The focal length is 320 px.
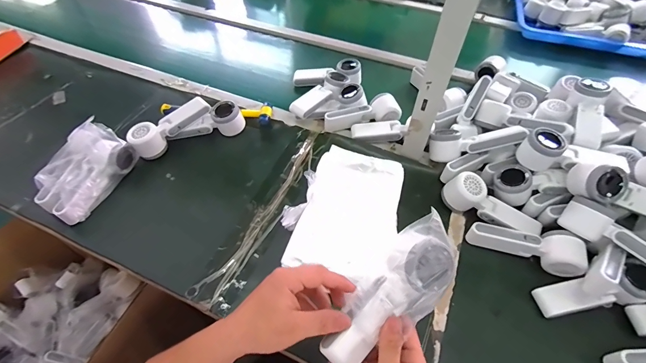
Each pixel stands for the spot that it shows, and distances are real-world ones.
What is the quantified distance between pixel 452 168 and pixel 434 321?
26.7 centimetres

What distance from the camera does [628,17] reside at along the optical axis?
2.994ft

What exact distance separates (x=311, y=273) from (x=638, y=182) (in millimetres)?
533

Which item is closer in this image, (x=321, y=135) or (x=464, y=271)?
(x=464, y=271)

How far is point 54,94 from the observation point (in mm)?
772

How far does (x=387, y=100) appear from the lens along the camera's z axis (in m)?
0.691

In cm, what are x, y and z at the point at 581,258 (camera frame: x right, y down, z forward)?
(39.0, 11.7, 48.6)

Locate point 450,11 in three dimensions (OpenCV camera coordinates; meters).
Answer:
(0.168, -0.223, 0.423)

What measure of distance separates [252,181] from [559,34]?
982 mm

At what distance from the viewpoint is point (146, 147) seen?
2.059ft

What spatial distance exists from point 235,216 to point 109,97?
20.08 inches

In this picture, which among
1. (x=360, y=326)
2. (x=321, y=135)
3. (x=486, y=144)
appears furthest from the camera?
(x=321, y=135)

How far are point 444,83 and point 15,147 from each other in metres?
0.867

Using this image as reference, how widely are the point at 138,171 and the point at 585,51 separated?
1234 millimetres

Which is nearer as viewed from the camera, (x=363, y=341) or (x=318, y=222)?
(x=363, y=341)

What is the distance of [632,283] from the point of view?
0.458 meters

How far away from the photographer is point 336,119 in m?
0.689

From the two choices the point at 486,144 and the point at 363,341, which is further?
the point at 486,144

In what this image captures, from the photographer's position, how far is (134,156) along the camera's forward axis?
25.09 inches

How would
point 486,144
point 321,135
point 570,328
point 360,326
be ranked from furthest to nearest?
point 321,135 → point 486,144 → point 570,328 → point 360,326

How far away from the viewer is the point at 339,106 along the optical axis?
729mm

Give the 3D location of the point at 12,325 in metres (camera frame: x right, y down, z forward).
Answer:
(-0.700, 0.325, 0.725)

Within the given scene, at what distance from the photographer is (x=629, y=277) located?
1.517ft
